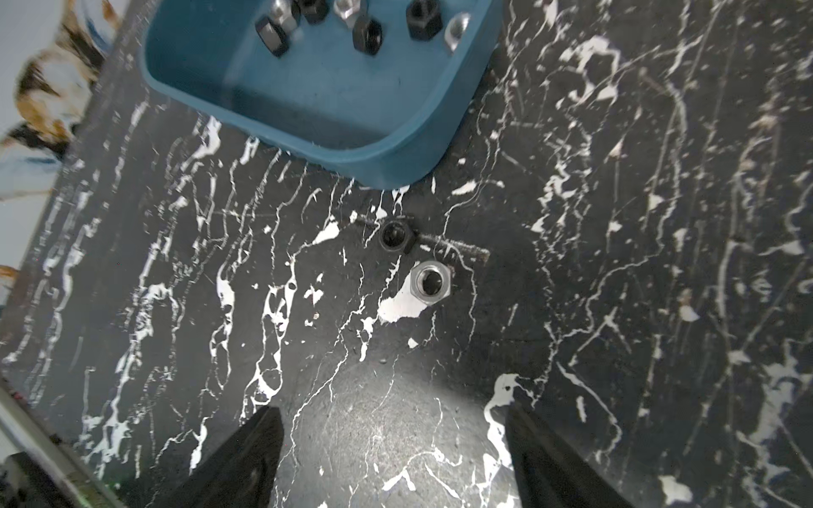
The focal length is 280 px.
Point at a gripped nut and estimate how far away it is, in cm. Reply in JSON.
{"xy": [269, 32], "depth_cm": 23.7}
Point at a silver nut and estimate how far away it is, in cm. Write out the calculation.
Pixel: (430, 276)
Edge pixels: (410, 282), (451, 282)
Span in the image = 451 - 410 = 41 px
Real span ~ 2.4 cm
Depth = focal length * real span / span in the image = 280 * 2.4 / 41 = 16.4 cm
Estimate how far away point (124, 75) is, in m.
0.34
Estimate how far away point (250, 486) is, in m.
0.08
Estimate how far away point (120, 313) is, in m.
0.27
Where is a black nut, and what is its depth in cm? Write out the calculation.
Pixel: (424, 22)
Edge pixels: (406, 20), (441, 20)
Span in the image = 441 - 406 = 35 px
Real span ~ 2.4 cm
Depth = focal length * real span / span in the image = 280 * 2.4 / 35 = 19.2 cm
